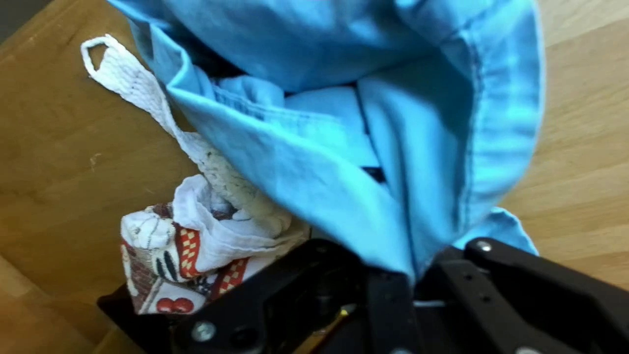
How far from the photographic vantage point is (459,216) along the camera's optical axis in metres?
0.121

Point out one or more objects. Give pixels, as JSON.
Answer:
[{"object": "sheet", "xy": [300, 143]}]

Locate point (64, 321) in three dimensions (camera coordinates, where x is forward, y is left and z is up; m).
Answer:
(0.609, 0.424, -0.241)

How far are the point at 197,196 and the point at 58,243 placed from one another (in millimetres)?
320

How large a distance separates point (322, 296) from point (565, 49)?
0.246 meters

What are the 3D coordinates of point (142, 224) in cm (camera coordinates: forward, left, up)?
(36.9, 17.7, -4.6)

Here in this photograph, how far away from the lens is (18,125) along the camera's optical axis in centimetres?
40.0

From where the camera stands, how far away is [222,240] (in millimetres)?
315

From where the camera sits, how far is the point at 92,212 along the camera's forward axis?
460 mm

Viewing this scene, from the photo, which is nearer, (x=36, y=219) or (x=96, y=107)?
(x=96, y=107)

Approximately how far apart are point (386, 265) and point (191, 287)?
336 millimetres

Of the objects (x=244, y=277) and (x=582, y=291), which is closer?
(x=582, y=291)

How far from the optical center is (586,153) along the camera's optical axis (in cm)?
28.5

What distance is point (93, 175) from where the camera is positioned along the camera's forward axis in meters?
0.421

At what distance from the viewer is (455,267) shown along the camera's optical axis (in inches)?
4.01

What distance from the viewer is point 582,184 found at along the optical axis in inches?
11.84

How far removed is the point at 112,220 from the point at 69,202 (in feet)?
0.190

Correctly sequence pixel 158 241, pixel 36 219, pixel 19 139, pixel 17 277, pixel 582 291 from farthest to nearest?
pixel 17 277 → pixel 36 219 → pixel 19 139 → pixel 158 241 → pixel 582 291
